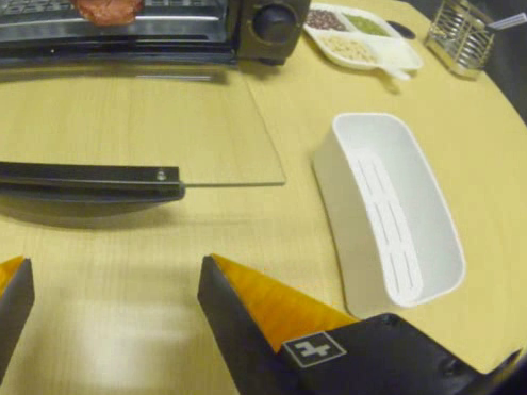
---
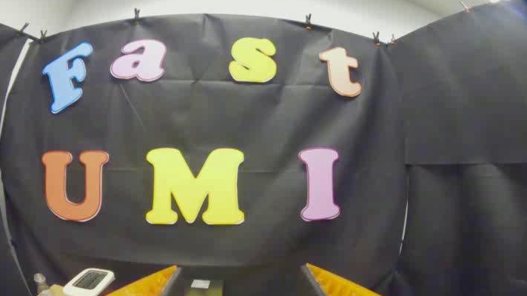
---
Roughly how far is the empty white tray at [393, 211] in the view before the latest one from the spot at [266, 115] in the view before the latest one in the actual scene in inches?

5.6 inches

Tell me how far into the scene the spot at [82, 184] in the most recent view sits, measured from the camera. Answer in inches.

26.8 inches

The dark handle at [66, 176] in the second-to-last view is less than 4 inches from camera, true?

no

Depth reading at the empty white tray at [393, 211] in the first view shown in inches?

9.9 inches

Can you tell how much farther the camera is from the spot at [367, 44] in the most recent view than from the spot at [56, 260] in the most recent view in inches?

18.2 inches

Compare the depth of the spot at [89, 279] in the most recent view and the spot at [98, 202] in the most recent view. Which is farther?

the spot at [98, 202] in the most recent view

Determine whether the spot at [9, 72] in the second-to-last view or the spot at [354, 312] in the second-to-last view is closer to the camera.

the spot at [354, 312] in the second-to-last view

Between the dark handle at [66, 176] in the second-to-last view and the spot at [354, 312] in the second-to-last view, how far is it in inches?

7.6 inches

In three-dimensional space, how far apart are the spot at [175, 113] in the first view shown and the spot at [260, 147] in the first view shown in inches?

3.0 inches

